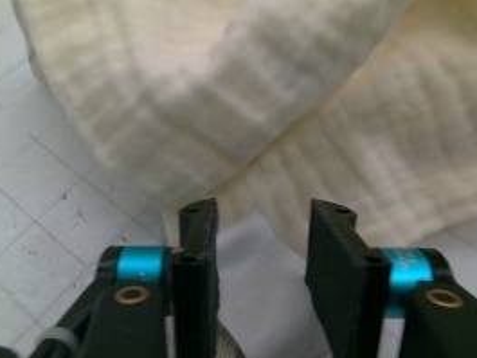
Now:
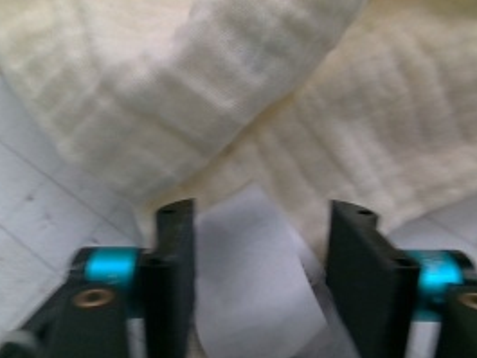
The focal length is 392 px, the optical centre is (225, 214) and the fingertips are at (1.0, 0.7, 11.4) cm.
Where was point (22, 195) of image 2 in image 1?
[57, 193]
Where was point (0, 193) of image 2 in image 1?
[37, 191]
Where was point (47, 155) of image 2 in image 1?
[82, 157]
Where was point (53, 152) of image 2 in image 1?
[89, 155]
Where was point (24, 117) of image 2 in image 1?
[61, 121]
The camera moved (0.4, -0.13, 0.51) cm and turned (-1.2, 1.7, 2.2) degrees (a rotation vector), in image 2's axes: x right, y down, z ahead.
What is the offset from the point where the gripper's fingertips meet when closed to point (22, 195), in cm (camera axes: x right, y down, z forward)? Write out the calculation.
Same point in image 1: (57, 193)
Lens distortion: small
Corrected for the turn = (57, 193) rotated by (1.2, -1.7, -2.2) degrees = (42, 191)
Disparity in x = 42 - 22 = 20 px
Pixels from centre = 42 - 225 = -183 px
Depth = (focal length * move right - pixels from centre * move ahead) / disparity = (392 * 0.4 - (-183) * 0.51) / 20 = (156.8 - (-93.33)) / 20 = 250.13 / 20 = 12.5 cm
Right of the camera = (x - centre x) * depth / focal length = (22 - 225) * 12.5 / 392 = -6.5 cm
Down from the camera = (y - centre y) * depth / focal length = (195 - 214) * 12.5 / 392 = -0.6 cm
Offset = (right, down, depth) - fingertips = (-6.5, -0.6, 12.5) - (1.0, 0.7, 11.4) = (-7.5, -1.3, 1.1) cm
Would the fingertips close on that exact spot? no
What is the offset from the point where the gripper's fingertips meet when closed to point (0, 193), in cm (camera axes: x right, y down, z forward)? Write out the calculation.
Same point in image 1: (37, 191)
Lens distortion: small
Corrected for the turn = (37, 191) rotated by (1.2, -1.7, -2.2) degrees = (21, 190)
Disparity in x = 21 - 0 = 21 px
Pixels from centre = 21 - 225 = -204 px
Depth = (focal length * move right - pixels from centre * move ahead) / disparity = (392 * 0.4 - (-204) * 0.51) / 21 = (156.8 - (-104.04)) / 21 = 260.84 / 21 = 12.4 cm
Right of the camera = (x - centre x) * depth / focal length = (0 - 225) * 12.4 / 392 = -7.1 cm
Down from the camera = (y - centre y) * depth / focal length = (193 - 214) * 12.4 / 392 = -0.7 cm
Offset = (right, down, depth) - fingertips = (-7.1, -0.7, 12.4) - (1.0, 0.7, 11.4) = (-8.1, -1.4, 1.0) cm
Would the fingertips close on that exact spot? no
